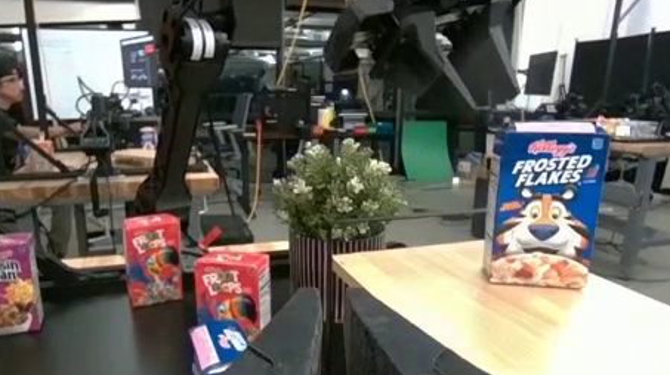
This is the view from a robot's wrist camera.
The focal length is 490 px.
Which half, bottom or top, does the blue cereal box @ (550, 154) occupy after the frame is given a three-quarter turn clockwise?
Options: top | bottom
Answer: top
If the photo were rotated 360 degrees, which side would the red box @ (231, 272) end up on, left or right?
Options: left | right
Answer: left
